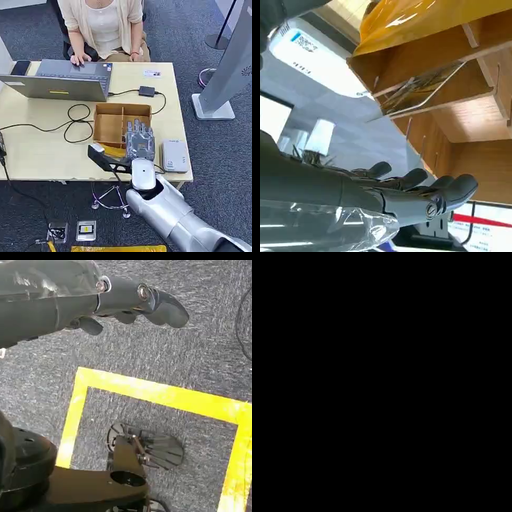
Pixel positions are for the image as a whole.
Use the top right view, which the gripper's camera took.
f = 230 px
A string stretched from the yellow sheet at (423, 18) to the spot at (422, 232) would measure 103.6 cm.
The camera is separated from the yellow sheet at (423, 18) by 12.8 cm.
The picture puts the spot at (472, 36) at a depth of 11.5 cm.
